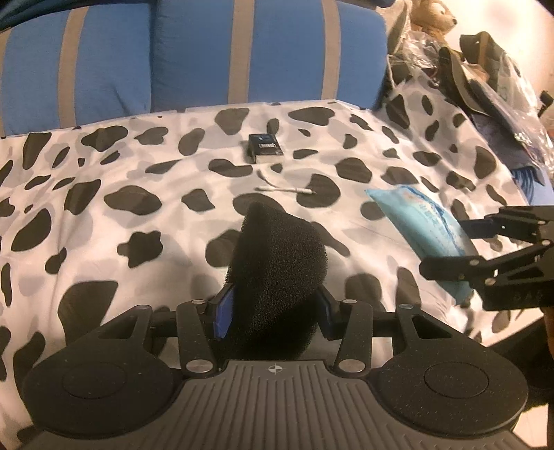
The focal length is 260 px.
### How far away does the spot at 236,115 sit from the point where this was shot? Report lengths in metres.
0.506 metres

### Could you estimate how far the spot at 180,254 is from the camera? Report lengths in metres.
0.278 metres

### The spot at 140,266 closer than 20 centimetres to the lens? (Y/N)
N

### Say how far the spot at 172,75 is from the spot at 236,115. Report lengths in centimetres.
17.0 centimetres

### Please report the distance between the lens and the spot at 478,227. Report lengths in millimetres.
184 millimetres

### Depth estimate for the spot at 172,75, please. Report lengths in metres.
0.439 metres

